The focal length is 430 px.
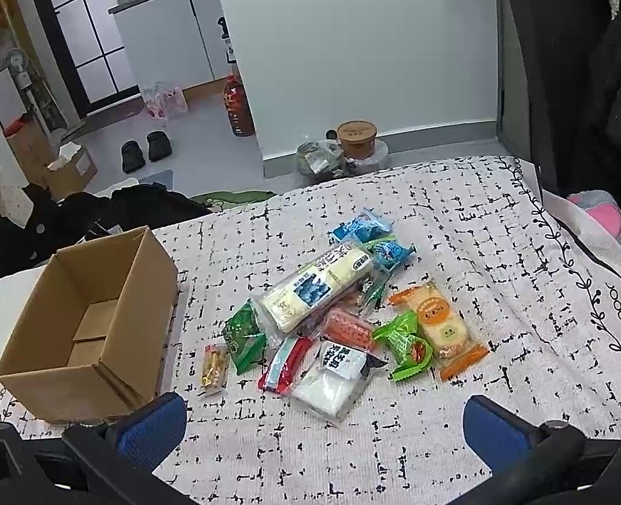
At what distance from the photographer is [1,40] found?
7.458 ft

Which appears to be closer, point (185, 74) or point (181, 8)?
point (181, 8)

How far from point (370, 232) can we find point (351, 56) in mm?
1097

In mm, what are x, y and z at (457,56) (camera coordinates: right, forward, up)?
(515, 1377, 713)

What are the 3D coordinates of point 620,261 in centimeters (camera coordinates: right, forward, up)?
(32.8, 37.4, -0.2)

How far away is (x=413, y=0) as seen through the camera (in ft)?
4.08

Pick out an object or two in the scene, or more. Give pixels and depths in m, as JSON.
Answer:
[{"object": "orange pack", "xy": [442, 329], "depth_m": 0.371}, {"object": "white pack", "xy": [332, 378], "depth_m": 0.361}, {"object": "dark green pack", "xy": [244, 338], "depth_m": 0.409}, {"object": "long white bar", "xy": [318, 288], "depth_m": 0.420}]

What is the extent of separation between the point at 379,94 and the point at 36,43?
2714 millimetres

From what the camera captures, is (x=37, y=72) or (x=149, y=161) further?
(x=37, y=72)

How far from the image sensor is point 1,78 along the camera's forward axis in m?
2.17

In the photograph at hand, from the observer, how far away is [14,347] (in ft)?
1.28

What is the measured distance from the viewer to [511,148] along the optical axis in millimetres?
1471

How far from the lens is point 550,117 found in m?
0.43

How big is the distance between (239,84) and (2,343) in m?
1.54

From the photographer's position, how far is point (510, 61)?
4.276 feet

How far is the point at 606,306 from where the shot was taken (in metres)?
0.34

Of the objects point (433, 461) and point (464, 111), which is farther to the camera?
point (464, 111)

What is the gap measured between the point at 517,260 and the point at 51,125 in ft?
11.00
